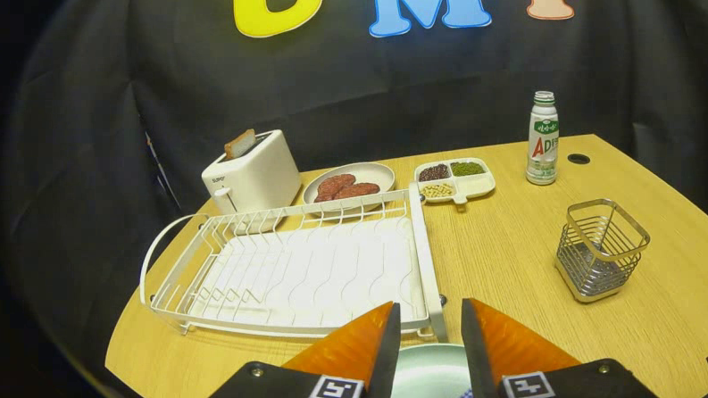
I want to know how far pixel [286, 174] is from the wooden table at [495, 277]. Answer in inches.
18.8
What's the as-the-crow-flies distance from the white toaster at [251, 171] to the small bottle at [541, 138] in inches?
20.5
Does the camera see pixel [337, 139] from a shorter distance than the small bottle at [541, 138]? Write 1 for yes and 0 for no.
0
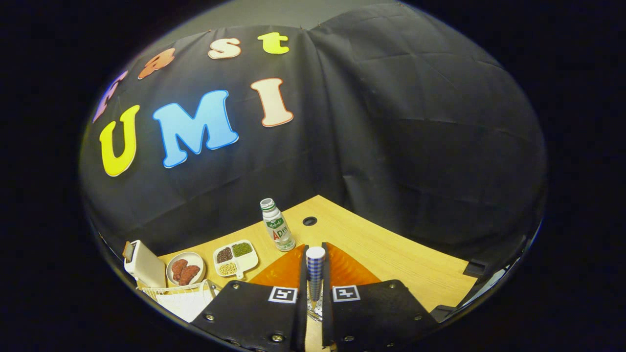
I want to know how far pixel [325, 190] is from pixel [281, 209]. Answer in inches.
12.0
What's the as-the-crow-flies distance from pixel [288, 218] to the bottle at [276, 224] in inches?
9.3
Does the camera see pixel [288, 218] from a shorter distance than the bottle at [276, 224]? Write 1 for yes and 0 for no.
0
